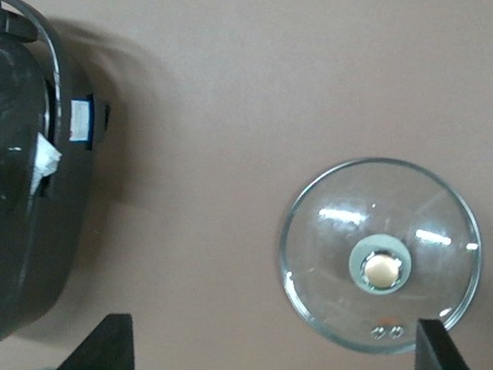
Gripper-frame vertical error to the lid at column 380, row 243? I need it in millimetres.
down by 63 millimetres
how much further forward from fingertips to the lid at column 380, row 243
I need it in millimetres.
about 379 millimetres
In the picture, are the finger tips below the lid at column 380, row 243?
yes
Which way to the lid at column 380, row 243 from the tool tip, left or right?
right
